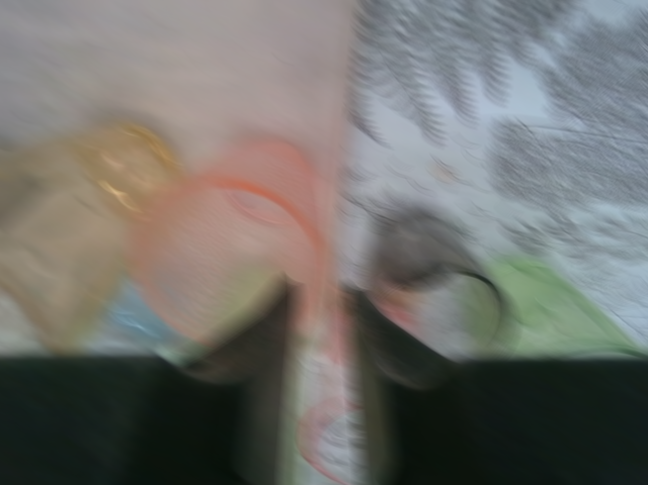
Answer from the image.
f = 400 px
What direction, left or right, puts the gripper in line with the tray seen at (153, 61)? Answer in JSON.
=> {"answer": "left"}
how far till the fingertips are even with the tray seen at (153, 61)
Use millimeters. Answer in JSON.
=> {"answer_mm": 123}
